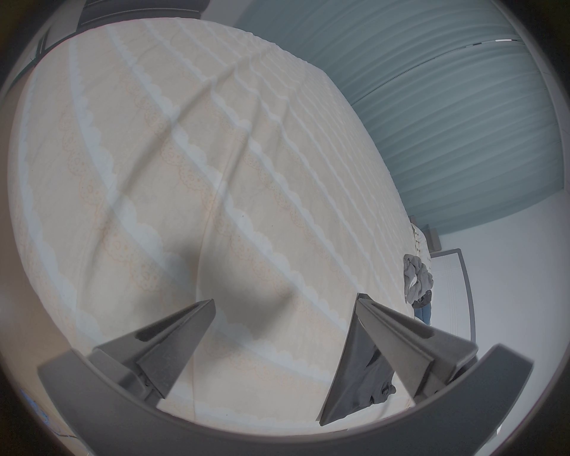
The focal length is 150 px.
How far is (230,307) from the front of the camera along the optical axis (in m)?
0.111

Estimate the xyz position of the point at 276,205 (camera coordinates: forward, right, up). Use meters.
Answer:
(0.171, -0.009, 0.026)

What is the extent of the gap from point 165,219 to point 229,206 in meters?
0.055

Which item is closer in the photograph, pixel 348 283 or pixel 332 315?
pixel 332 315

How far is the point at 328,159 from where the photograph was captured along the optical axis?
0.945 feet

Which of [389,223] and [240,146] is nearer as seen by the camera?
[240,146]

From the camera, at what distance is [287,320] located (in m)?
0.141

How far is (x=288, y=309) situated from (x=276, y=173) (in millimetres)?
155

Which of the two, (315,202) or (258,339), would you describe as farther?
(315,202)

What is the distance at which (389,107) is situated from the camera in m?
0.934

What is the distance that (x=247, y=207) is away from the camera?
0.146 meters

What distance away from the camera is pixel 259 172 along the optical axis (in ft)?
0.544

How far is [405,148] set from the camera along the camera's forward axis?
1071mm

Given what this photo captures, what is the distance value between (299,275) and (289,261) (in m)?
0.021

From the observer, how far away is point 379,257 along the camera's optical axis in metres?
0.353

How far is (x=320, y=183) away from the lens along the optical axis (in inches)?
9.56

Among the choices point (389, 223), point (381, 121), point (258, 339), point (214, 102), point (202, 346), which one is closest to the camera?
point (202, 346)

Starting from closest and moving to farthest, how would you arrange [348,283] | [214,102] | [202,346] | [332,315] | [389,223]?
1. [202,346]
2. [214,102]
3. [332,315]
4. [348,283]
5. [389,223]

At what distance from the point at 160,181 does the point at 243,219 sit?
78 mm

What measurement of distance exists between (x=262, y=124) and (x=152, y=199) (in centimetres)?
16.8

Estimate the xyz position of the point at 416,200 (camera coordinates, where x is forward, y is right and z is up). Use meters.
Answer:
(1.289, 1.386, 0.292)

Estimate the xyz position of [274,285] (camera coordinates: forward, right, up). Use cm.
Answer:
(14.4, -1.0, -5.5)
